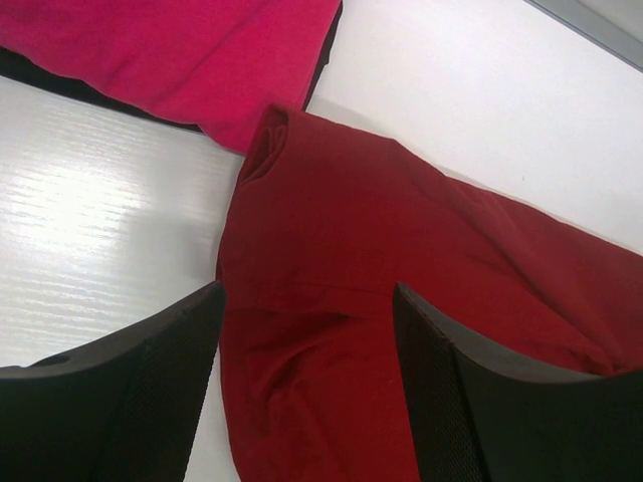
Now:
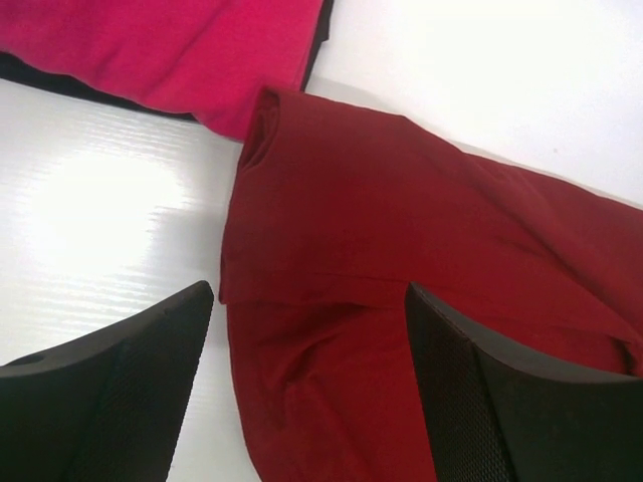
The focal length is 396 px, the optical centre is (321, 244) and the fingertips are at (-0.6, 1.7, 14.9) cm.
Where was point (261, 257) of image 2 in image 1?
[256, 266]
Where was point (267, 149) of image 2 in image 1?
[272, 163]
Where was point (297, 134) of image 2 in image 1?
[301, 151]
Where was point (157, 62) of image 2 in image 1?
[169, 74]
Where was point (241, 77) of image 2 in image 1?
[249, 94]
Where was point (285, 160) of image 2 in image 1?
[286, 174]
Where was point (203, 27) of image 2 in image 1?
[217, 45]
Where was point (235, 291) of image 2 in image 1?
[232, 298]
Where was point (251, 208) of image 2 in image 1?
[249, 218]
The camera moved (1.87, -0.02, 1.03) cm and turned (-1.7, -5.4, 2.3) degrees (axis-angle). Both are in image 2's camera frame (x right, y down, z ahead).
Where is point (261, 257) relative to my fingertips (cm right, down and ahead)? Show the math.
Same point in image 1: (256, 266)
Lens distortion: small
With the camera's turn undone = (256, 266) rotated by (1.7, 5.4, -2.3) degrees = (295, 256)
Parallax in x = 295 - 261 = 34 px
Pixels from centre = 295 - 321 = -26 px
Depth = (focal length · move right - pixels from centre · move ahead) / parallax = (396 · 1.87 - (-26) · 1.03) / 34 = (740.52 - (-26.78)) / 34 = 767.3 / 34 = 22.6 cm
Right of the camera = (x - centre x) · depth / focal length = (261 - 321) · 22.6 / 396 = -3.4 cm
Down from the camera = (y - centre y) · depth / focal length = (257 - 244) · 22.6 / 396 = 0.7 cm
Offset = (right, down, depth) - fingertips = (-3.4, 0.7, 22.6) - (-0.6, 1.7, 14.9) = (-2.8, -1.0, 7.7) cm
Between the fingers? no
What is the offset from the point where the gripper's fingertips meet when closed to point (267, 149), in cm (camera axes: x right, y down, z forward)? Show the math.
Same point in image 1: (272, 163)
Lens distortion: small
With the camera's turn undone = (272, 163) rotated by (1.7, 5.4, -2.3) degrees = (306, 153)
Parallax in x = 306 - 267 = 39 px
Pixels from centre = 306 - 321 = -15 px
Depth = (focal length · move right - pixels from centre · move ahead) / parallax = (396 · 1.87 - (-15) · 1.03) / 39 = (740.52 - (-15.45)) / 39 = 755.97 / 39 = 19.4 cm
Right of the camera = (x - centre x) · depth / focal length = (267 - 321) · 19.4 / 396 = -2.6 cm
Down from the camera = (y - centre y) · depth / focal length = (149 - 244) · 19.4 / 396 = -4.7 cm
Offset = (right, down, depth) - fingertips = (-2.6, -4.7, 19.4) - (-0.6, 1.7, 14.9) = (-2.0, -6.4, 4.5) cm
Between the fingers? no
